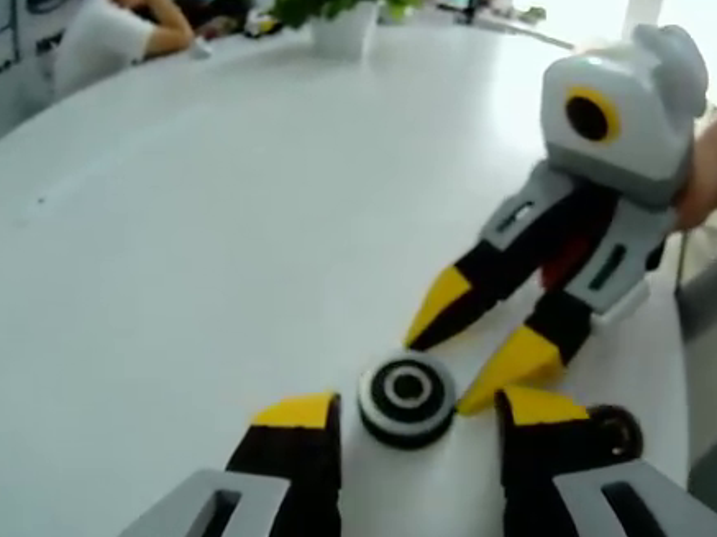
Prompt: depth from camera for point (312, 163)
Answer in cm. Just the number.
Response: 30.8

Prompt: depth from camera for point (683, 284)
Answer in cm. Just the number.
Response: 19.1

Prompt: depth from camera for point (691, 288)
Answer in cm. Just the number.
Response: 18.1

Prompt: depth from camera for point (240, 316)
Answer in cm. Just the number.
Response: 19.0

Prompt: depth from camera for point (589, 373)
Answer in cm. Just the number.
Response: 15.8

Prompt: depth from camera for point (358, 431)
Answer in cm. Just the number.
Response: 14.6

